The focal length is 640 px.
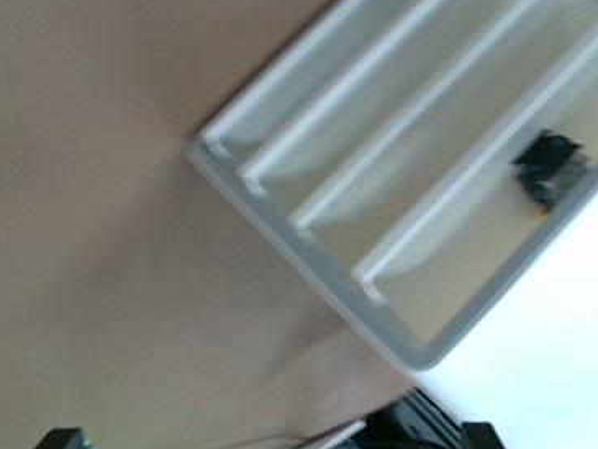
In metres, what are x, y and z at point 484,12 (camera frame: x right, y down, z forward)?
(0.137, -0.158, 0.460)

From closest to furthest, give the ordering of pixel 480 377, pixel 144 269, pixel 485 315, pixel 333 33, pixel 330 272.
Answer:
pixel 485 315, pixel 480 377, pixel 330 272, pixel 333 33, pixel 144 269

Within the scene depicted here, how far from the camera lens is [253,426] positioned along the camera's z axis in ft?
2.439

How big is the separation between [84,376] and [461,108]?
0.394 metres

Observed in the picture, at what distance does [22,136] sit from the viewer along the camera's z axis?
1.425 ft

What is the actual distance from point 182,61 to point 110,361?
27.8 cm

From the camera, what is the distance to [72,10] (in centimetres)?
41.0

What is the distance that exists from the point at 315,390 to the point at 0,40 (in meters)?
0.538

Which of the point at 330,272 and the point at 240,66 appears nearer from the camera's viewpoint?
the point at 330,272

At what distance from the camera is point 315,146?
470 millimetres

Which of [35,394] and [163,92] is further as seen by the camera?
[35,394]

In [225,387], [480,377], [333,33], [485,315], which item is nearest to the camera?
[485,315]

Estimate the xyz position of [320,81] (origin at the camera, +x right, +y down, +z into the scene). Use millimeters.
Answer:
(18, -118, 516)

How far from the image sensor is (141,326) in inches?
22.77

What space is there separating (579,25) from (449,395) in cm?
26.1

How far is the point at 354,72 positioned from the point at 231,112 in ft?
0.342

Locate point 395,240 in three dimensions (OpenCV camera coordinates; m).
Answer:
(0.055, 0.009, 0.363)

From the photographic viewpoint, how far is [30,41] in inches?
15.97

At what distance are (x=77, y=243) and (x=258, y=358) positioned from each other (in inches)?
10.32

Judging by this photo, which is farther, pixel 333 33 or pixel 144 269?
pixel 144 269

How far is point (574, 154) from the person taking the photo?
366 mm

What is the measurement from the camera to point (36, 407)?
55.7cm

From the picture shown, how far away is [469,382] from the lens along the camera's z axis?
339 millimetres
